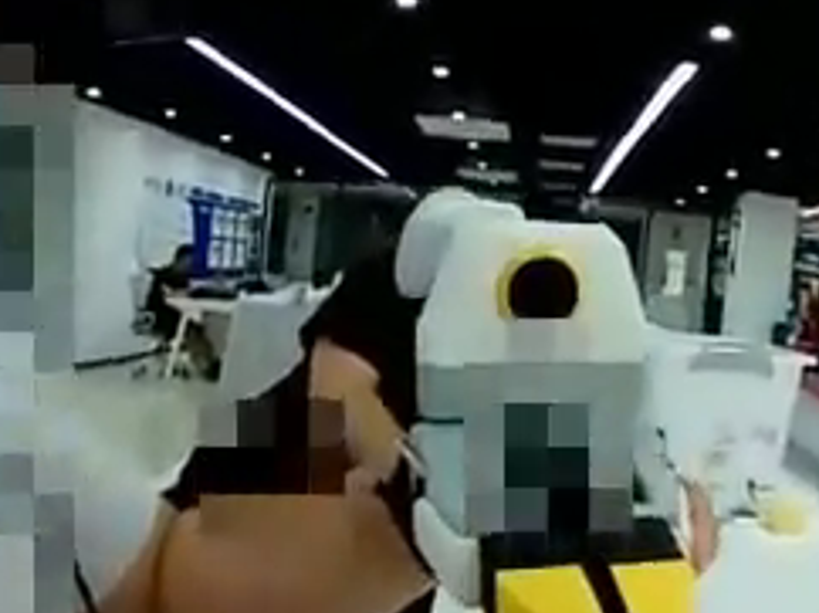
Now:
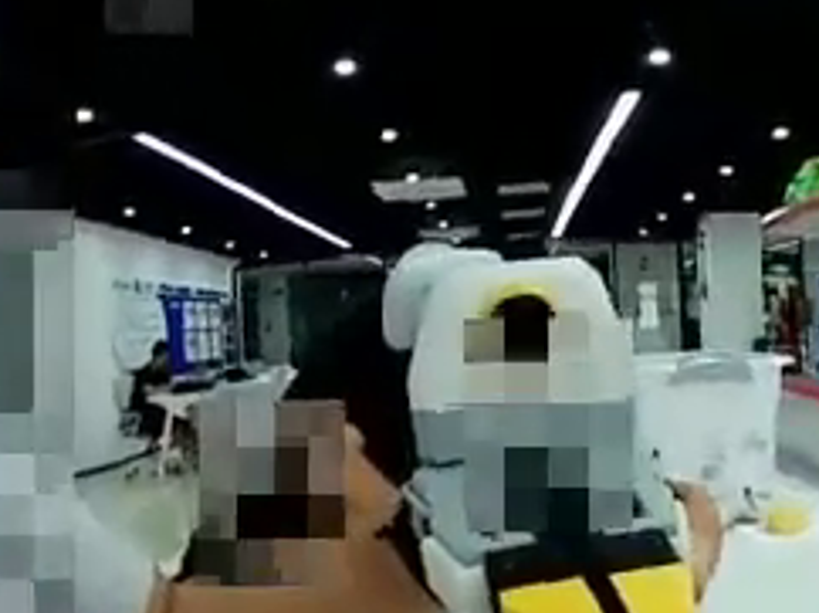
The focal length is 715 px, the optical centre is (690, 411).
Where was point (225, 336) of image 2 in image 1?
[250, 247]
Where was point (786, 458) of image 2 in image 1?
[793, 456]
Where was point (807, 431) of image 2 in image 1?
[818, 433]
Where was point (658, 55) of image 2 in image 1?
[720, 31]
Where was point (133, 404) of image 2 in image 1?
[149, 304]
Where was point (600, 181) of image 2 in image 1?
[645, 145]
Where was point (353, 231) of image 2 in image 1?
[392, 161]
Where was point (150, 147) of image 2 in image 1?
[200, 52]
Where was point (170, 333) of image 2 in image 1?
[196, 237]
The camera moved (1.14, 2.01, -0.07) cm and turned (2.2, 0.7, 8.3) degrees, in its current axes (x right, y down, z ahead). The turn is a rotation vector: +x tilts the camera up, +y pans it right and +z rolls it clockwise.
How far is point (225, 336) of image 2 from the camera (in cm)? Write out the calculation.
In image 1: (250, 247)
Lens distortion: too large to triangulate
Depth by eye ~ 566.8 cm
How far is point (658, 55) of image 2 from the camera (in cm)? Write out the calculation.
In image 1: (720, 31)
Lens distortion: too large to triangulate
Depth by eye ~ 389.4 cm
